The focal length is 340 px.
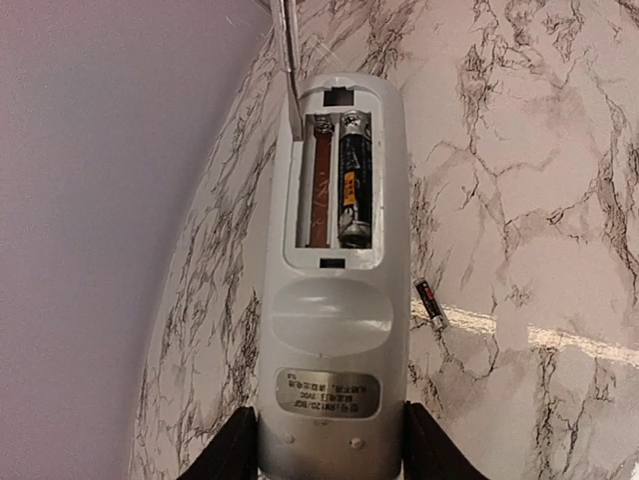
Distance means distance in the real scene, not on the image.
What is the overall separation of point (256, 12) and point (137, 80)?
33.8cm

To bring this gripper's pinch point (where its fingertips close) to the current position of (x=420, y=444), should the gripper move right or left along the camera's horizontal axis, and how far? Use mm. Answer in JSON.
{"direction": "right", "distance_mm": 22}

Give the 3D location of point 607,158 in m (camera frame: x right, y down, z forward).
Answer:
(0.198, -0.062, 0.174)

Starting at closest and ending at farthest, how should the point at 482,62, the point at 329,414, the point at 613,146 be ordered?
the point at 329,414, the point at 613,146, the point at 482,62

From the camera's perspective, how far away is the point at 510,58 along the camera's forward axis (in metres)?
0.247

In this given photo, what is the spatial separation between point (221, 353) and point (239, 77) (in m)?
0.570

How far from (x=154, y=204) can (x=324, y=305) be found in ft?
1.936

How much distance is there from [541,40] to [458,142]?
13.8 centimetres

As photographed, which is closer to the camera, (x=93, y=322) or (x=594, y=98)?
(x=594, y=98)

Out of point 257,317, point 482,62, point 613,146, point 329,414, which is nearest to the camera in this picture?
point 329,414

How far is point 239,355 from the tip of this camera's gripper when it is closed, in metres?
0.302

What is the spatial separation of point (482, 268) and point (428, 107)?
167mm

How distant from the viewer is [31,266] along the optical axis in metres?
0.420

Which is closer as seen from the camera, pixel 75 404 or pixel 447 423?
pixel 447 423

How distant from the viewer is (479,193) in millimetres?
239

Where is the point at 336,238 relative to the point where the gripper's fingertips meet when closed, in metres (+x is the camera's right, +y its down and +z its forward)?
(0.002, -0.056, 0.001)

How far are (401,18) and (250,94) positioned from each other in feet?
1.069

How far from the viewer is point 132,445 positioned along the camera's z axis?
522 mm

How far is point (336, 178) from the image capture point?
0.100 meters

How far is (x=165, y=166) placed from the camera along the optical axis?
1.899 feet

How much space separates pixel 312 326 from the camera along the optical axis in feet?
0.283

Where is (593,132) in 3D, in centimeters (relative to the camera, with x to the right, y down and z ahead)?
(19.7, -8.4, 18.5)

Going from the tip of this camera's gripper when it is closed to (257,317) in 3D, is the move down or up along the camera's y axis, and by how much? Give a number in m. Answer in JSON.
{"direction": "down", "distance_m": 0.025}

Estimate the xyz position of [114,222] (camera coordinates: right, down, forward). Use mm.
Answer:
(-379, -44, 523)

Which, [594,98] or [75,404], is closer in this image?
[594,98]

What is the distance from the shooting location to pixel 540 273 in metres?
0.192

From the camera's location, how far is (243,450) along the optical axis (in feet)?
0.243
